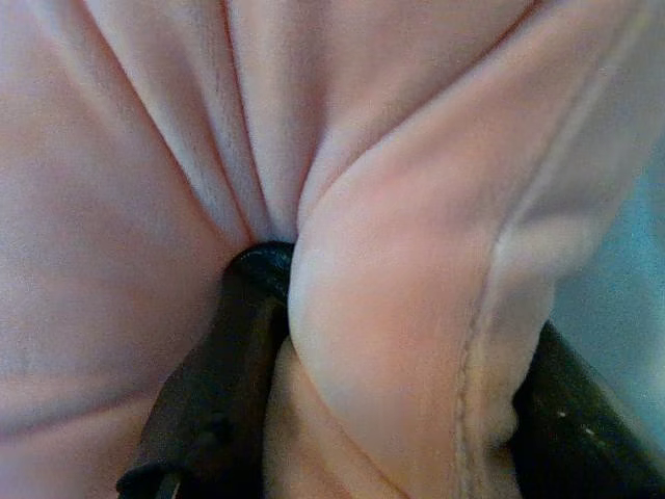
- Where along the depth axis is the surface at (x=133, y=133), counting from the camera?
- Approximately 2.8 in.
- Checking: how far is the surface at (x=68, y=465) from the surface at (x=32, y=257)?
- Approximately 1.4 in.
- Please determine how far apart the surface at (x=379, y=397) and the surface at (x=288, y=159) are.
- Approximately 1.6 in.
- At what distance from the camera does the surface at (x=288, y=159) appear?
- Approximately 2.8 in.
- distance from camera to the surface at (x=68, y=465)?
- Approximately 2.8 in.
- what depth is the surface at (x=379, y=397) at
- Approximately 2.3 in.
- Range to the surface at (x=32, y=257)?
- Approximately 2.8 in.
